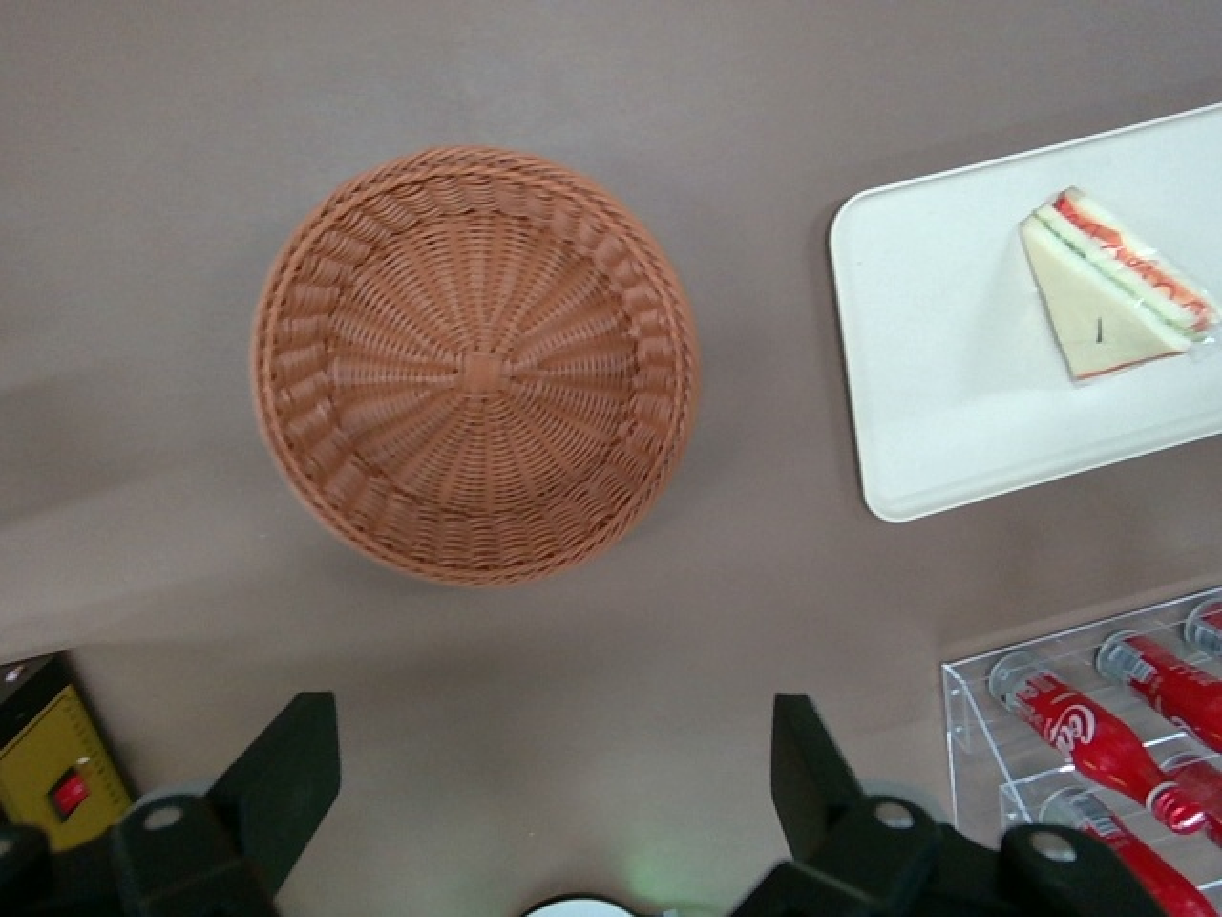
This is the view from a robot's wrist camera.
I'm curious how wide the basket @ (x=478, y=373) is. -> 11.3 inches.
